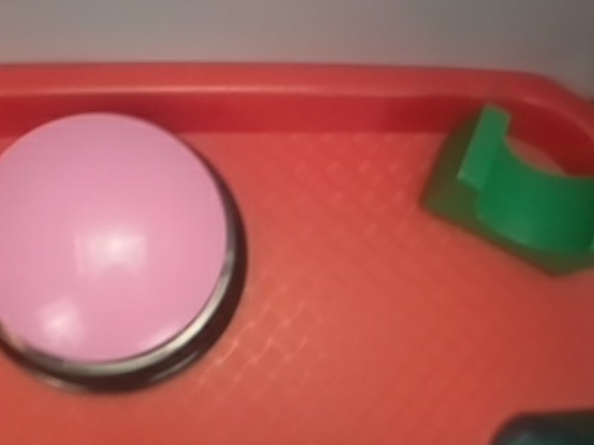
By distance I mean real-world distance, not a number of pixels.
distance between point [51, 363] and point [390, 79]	14 centimeters
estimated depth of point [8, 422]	17 centimeters
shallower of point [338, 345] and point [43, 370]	point [43, 370]
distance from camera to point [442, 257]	21 centimeters
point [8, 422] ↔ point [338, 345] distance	11 centimeters
